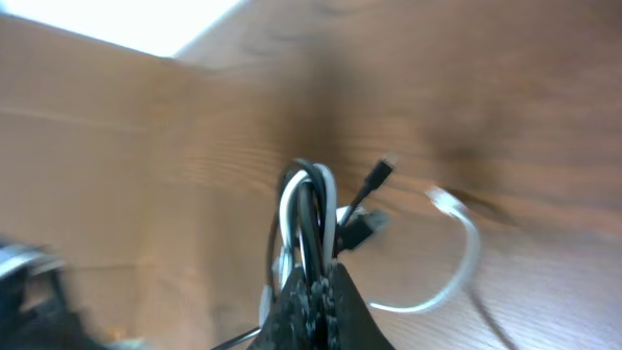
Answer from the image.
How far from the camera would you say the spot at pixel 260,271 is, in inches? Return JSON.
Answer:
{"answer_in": 19.2}
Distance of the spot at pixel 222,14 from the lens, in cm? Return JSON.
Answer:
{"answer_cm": 70.3}
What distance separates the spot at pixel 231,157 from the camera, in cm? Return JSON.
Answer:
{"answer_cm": 60.0}
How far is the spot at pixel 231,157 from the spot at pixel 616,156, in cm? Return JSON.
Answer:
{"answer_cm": 51.6}
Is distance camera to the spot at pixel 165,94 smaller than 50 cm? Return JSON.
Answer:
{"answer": false}
